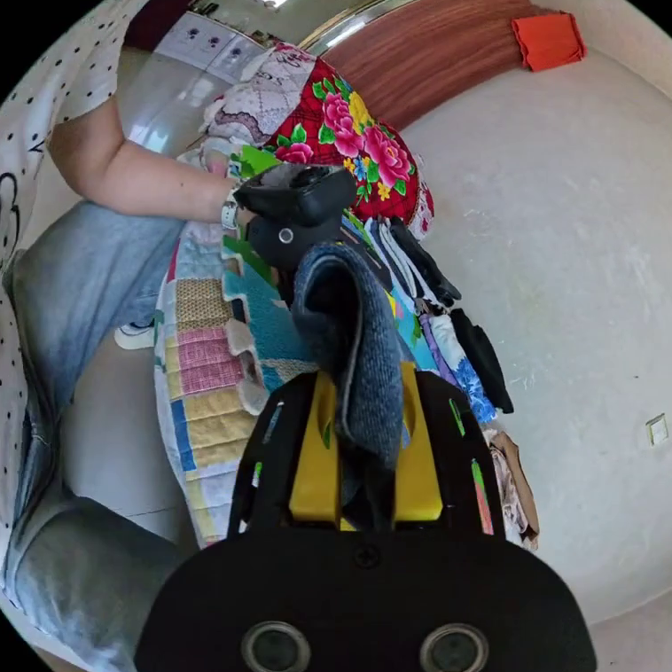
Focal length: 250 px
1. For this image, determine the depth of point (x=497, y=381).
about 82 cm
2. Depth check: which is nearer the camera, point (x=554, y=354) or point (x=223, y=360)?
point (x=223, y=360)
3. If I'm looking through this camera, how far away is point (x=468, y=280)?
about 129 cm
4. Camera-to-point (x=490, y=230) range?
about 120 cm
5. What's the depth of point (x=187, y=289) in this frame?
about 37 cm
